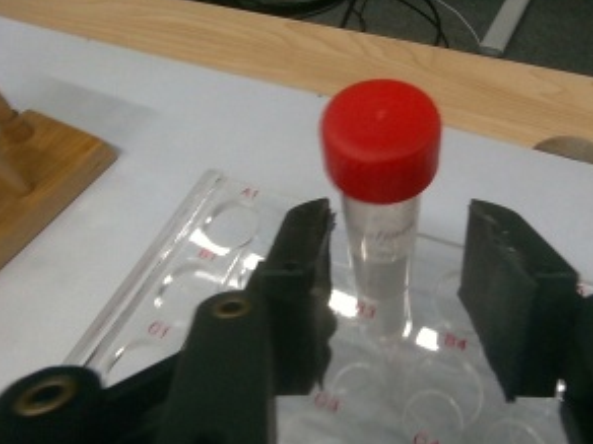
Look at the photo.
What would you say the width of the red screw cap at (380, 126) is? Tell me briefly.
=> Close to 2.0 centimetres.
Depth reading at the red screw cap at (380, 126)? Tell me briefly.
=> The camera is 7.2 centimetres from the red screw cap at (380, 126).
